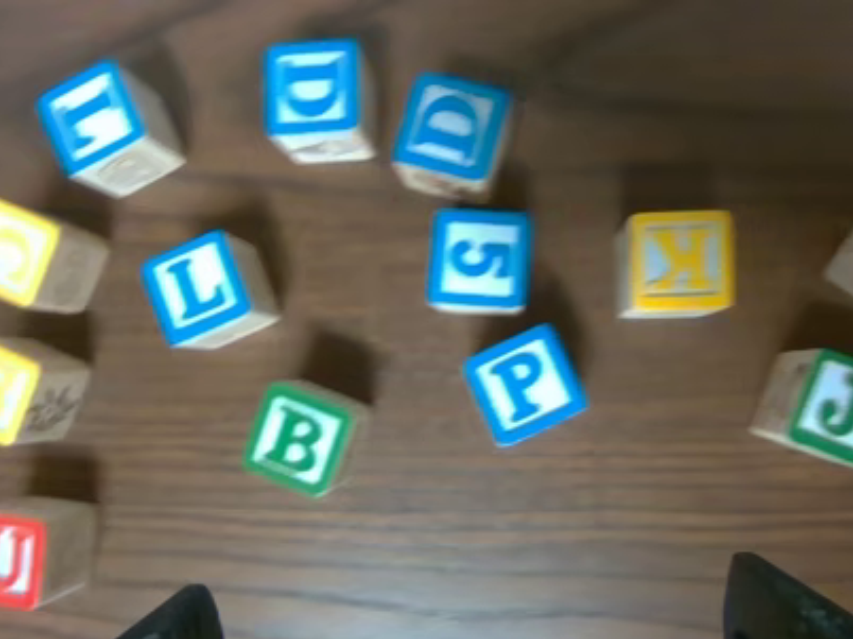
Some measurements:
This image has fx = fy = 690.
Operator: If this image were projected onto a see-through screen, is the yellow-faced cube at (677, 274) on the right or left for viewers on the projector's side?
Robot: right
Operator: Would it be wrong to deny that the yellow-faced cube at (677, 274) is to the left of the yellow cube at (30, 262), from the camera's perspective?
Robot: no
